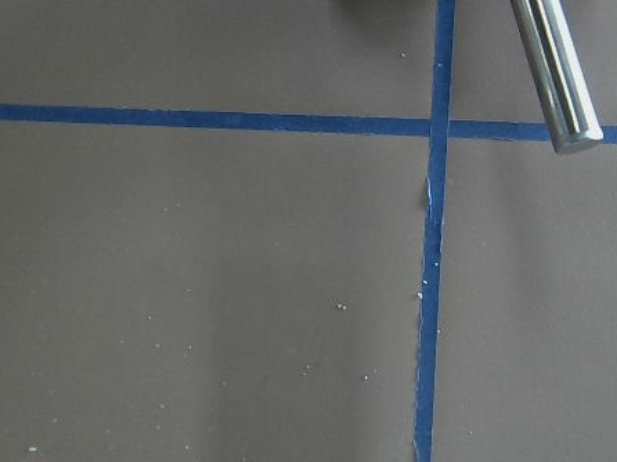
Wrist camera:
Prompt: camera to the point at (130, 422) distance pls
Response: about 15.6 inches

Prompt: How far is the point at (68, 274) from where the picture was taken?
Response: about 15.8 inches

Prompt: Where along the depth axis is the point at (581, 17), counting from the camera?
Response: about 13.4 inches

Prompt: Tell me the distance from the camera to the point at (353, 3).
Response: about 14.4 inches

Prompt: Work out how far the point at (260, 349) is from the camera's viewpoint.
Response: about 15.0 inches

